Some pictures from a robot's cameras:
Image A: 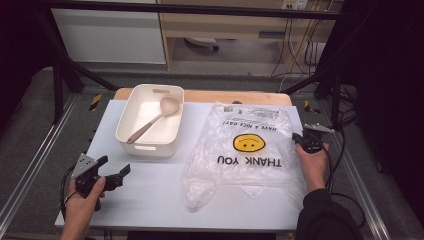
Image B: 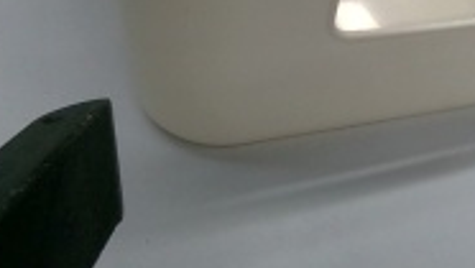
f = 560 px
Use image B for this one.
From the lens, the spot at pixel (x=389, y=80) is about 7.7 inches away.
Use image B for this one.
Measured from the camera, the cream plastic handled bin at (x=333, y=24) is 6.6 inches away.
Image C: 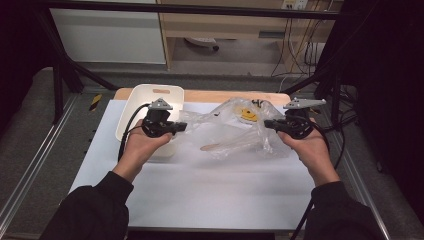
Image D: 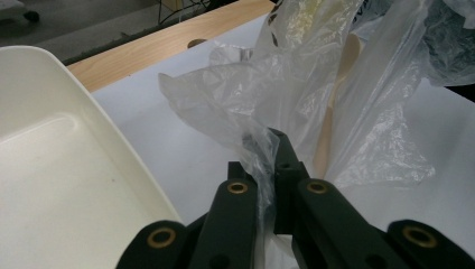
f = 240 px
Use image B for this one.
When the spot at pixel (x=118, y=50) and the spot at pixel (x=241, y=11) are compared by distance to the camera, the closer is the spot at pixel (x=241, y=11).
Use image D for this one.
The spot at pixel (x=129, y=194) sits 9.9 inches from the camera.
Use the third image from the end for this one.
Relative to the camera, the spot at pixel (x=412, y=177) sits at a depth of 8.0 inches.
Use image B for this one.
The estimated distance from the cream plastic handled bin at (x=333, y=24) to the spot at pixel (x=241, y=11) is 1.2 inches.
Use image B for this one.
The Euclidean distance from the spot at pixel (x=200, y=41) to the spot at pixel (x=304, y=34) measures 1.3 inches.
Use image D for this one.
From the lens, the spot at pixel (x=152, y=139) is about 11.6 inches away.
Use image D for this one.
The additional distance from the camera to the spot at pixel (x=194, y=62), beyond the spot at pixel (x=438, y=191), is 3.4 inches.
